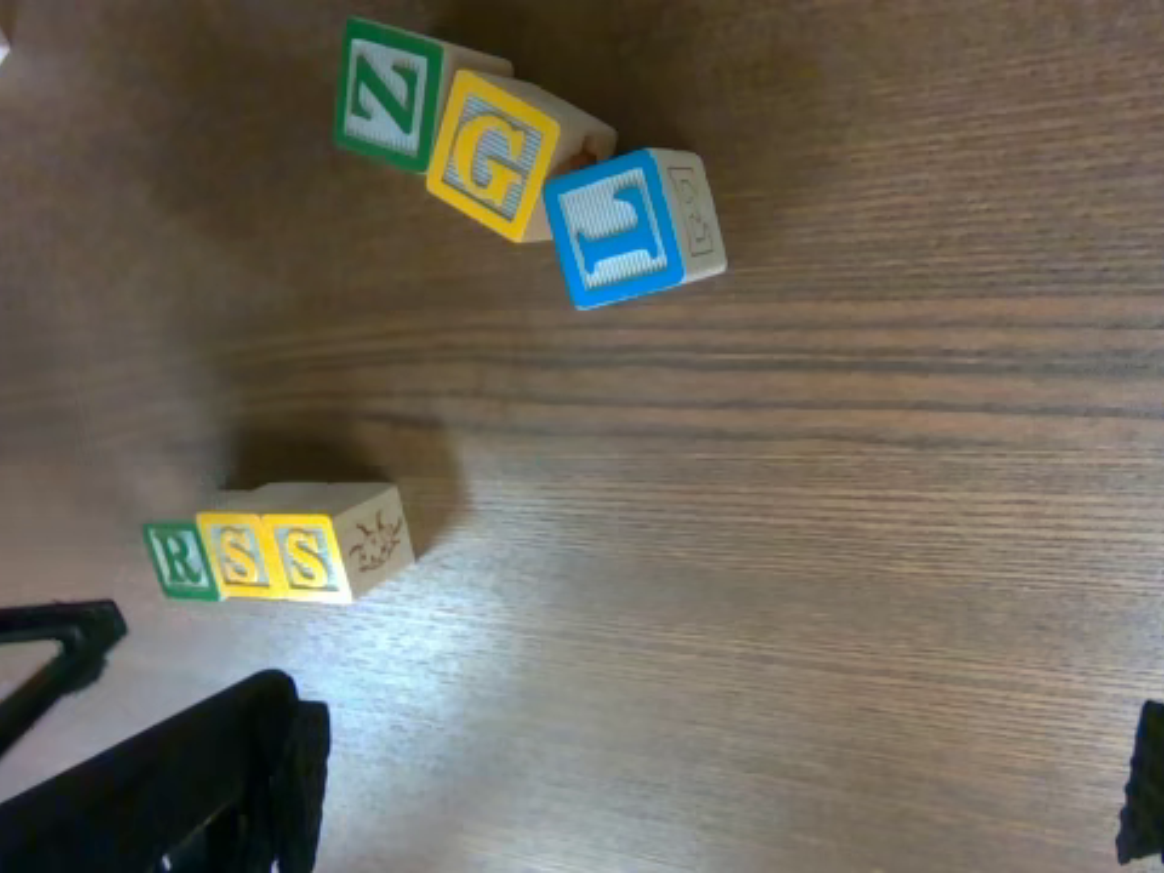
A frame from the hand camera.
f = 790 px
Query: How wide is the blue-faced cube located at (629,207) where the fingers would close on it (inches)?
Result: 1.5
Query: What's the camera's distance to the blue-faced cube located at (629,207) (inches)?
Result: 6.9
